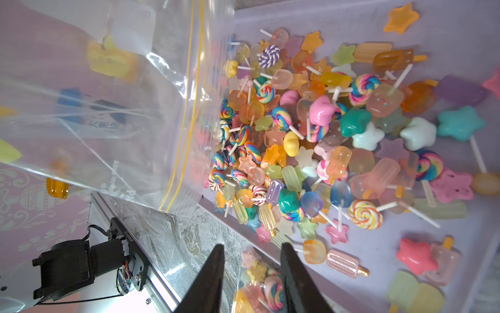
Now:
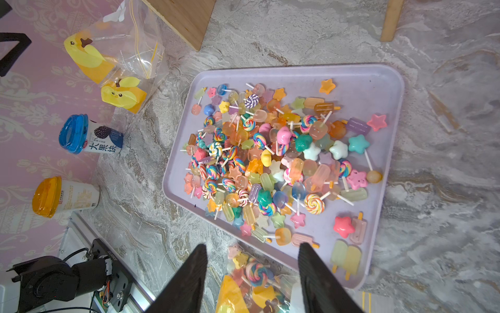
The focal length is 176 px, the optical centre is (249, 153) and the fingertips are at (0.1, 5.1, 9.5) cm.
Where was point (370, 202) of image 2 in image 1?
[471, 224]
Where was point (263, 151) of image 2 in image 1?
[286, 135]
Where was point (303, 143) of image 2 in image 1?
[354, 124]
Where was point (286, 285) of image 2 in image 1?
out of view
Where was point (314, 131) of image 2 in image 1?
[376, 103]
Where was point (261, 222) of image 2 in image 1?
[283, 228]
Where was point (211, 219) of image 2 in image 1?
[220, 216]
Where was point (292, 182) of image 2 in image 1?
[330, 180]
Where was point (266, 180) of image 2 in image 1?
[291, 176]
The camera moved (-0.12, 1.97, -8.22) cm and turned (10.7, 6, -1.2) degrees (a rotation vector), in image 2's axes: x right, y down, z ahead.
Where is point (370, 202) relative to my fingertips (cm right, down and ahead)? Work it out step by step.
Match in image 1: (471, 224)
Lens distortion: small
With the camera's turn undone = (471, 224) rotated by (-10.7, -6, 1.2) degrees = (444, 259)
Shift in x = 444 − 370 = 74 px
Pixels from centre = 444 − 249 = 195 px
Depth = (focal length × move right − pixels from centre × move ahead) / shift = (176 × (-0.12) − 195 × (-8.22)) / 74 = (-21.12 − (-1602.9)) / 74 = 1581.78 / 74 = 21.4 cm
Right of the camera ≈ 14.7 cm
Down from the camera ≈ 5.5 cm
From the fingertips = (right, down, depth) − fingertips = (14.7, 5.5, 21.4) − (0.1, 5.1, 9.5) = (14.6, 0.4, 11.9) cm
Would closing now pinch that exact spot? no
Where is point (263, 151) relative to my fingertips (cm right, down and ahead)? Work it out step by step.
Match in image 1: (286, 135)
Lens distortion: small
With the camera's turn undone = (286, 135) rotated by (-10.7, -6, 1.2) degrees = (267, 169)
Shift in y = 169 − 151 = 18 px
Pixels from centre = 169 − 153 = 16 px
Depth = (focal length × move down − pixels from centre × move ahead) / shift = (176 × 1.97 − 16 × (-8.22)) / 18 = (346.72 − (-131.52)) / 18 = 478.24 / 18 = 26.6 cm
Right of the camera ≈ 2.0 cm
Down from the camera ≈ -0.2 cm
From the fingertips = (right, down, depth) − fingertips = (2.0, -0.2, 26.6) − (0.1, 5.1, 9.5) = (1.9, -5.3, 17.1) cm
Would closing now pinch that exact spot? no
